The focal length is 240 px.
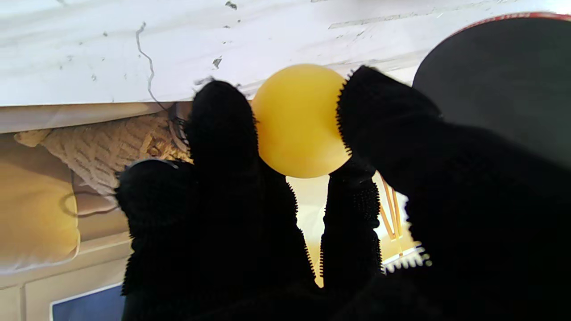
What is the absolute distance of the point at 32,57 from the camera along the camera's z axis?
224mm

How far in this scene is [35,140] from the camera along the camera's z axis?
0.378 m

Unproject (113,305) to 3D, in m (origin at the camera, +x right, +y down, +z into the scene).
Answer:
(-0.258, 0.219, 0.362)

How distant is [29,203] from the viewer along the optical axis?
1.175 ft

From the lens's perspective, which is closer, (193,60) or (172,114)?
(193,60)

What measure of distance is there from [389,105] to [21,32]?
291 millimetres

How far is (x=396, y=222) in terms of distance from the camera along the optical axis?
61.6cm

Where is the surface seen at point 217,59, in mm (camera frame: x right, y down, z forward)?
(-82, -124, 298)

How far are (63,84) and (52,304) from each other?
0.309 meters

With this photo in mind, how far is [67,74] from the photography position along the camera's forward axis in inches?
10.21

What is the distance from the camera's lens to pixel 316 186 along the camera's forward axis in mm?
548

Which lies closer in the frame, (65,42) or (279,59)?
(65,42)

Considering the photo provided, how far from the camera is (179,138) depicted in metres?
0.461

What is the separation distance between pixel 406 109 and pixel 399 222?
63.3 cm

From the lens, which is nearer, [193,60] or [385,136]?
[385,136]

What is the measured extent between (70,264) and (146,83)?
0.969 ft

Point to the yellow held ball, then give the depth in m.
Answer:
[299, 121], 0.098 m

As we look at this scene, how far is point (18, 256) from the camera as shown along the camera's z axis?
339 mm
